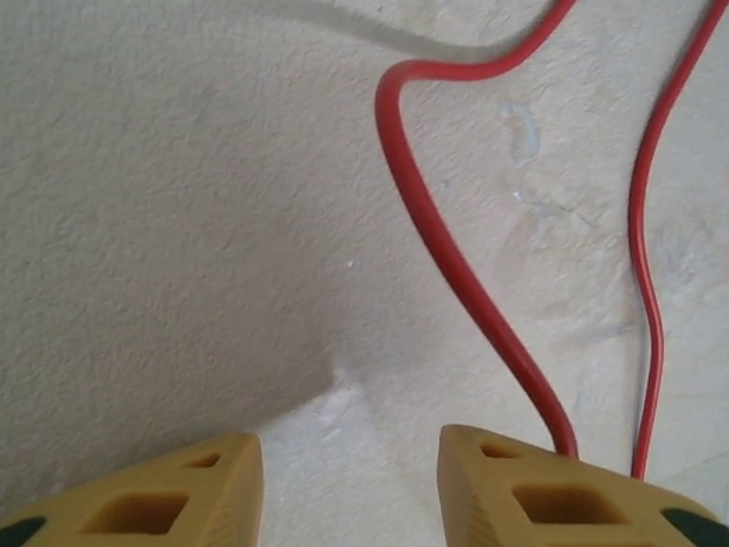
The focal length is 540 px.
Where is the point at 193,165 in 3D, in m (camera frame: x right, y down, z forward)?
(-0.026, -0.016, 0.081)

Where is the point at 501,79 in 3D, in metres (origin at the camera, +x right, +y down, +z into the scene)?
(0.028, -0.039, 0.109)

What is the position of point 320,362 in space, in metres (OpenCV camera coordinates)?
(-0.008, 0.017, 0.102)

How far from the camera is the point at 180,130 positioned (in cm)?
7.9

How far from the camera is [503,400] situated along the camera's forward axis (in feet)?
0.434

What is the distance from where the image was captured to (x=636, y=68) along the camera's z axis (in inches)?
5.12

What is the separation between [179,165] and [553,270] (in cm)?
9.0

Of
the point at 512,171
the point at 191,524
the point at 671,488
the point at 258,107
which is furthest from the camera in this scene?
the point at 671,488

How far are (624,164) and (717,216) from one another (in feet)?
0.169

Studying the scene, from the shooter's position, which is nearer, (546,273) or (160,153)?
(160,153)

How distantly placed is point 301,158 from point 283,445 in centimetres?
5.3

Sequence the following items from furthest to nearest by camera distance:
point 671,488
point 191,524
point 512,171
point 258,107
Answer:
point 671,488, point 512,171, point 258,107, point 191,524

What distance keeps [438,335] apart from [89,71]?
8.1 cm

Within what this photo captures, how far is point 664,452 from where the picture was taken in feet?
0.597

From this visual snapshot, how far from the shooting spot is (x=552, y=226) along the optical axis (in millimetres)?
127

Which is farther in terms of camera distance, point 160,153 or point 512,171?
point 512,171

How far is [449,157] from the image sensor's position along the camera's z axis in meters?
0.106

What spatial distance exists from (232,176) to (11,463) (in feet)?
0.175

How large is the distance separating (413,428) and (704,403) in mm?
128

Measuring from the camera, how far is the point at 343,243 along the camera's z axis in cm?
9.8

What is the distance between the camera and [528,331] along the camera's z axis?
0.431 ft

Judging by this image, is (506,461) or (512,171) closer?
(506,461)

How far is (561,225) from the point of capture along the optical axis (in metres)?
0.129
